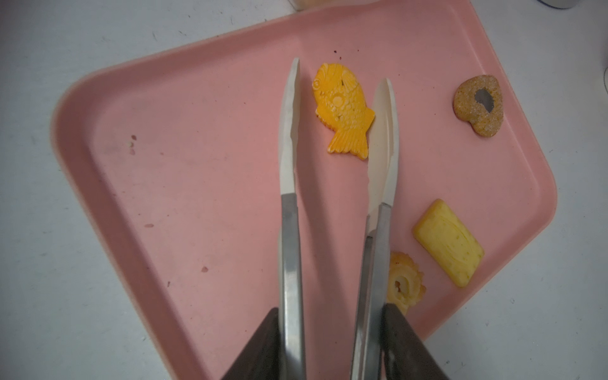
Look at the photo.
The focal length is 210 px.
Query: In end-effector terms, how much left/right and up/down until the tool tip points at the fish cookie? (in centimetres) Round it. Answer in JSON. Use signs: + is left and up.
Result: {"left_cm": -1, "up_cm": 7}
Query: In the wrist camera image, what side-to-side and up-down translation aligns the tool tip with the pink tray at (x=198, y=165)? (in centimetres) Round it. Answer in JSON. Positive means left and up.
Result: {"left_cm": 8, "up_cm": 5}
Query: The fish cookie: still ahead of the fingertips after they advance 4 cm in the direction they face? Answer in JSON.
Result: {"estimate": true}
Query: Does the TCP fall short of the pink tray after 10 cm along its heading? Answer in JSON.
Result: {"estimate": false}
